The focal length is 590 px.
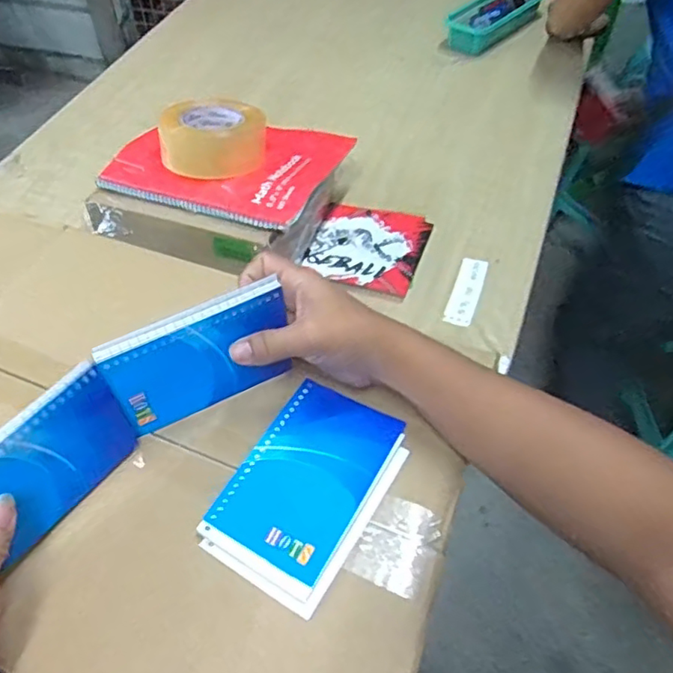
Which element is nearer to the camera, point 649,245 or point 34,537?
point 34,537

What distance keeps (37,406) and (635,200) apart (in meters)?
0.96

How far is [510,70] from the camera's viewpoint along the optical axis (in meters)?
1.13

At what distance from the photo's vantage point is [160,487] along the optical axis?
0.38 meters

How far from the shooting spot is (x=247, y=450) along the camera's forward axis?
0.40m

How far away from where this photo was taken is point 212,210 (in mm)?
707

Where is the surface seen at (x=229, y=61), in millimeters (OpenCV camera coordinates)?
(-223, -546, 1201)

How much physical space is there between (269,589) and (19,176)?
0.83 metres

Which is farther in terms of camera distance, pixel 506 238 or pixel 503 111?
pixel 503 111

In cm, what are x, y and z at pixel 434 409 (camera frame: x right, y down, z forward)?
(6.1, 4.9, 39.3)

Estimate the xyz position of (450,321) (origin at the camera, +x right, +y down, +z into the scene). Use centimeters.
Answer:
(12.9, -1.4, 73.1)

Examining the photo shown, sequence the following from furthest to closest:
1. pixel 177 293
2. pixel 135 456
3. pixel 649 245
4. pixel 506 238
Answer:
pixel 649 245
pixel 506 238
pixel 177 293
pixel 135 456

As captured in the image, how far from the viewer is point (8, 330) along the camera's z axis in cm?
46.7

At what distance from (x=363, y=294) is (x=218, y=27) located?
856mm

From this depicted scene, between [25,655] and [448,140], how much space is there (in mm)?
900

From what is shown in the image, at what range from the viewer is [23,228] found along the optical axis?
558 mm

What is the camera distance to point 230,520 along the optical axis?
0.36 meters

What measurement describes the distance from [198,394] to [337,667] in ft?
0.65

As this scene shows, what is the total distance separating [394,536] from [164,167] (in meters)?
0.56

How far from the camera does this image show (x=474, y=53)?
115.8cm

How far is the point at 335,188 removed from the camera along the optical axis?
858 millimetres

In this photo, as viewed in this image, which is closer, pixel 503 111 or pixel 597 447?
pixel 597 447

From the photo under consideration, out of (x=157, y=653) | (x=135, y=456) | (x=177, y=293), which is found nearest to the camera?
(x=157, y=653)
